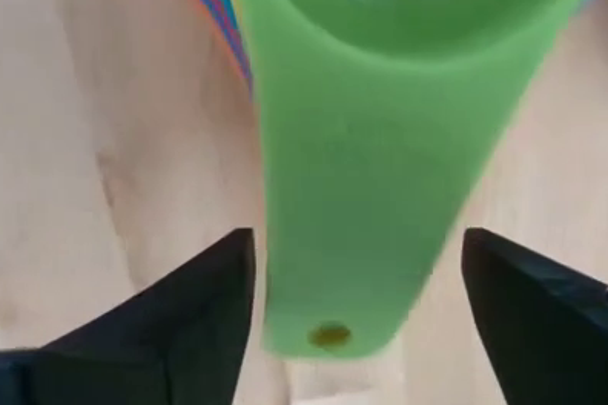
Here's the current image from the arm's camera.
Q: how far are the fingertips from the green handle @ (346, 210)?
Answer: 1.7 cm.
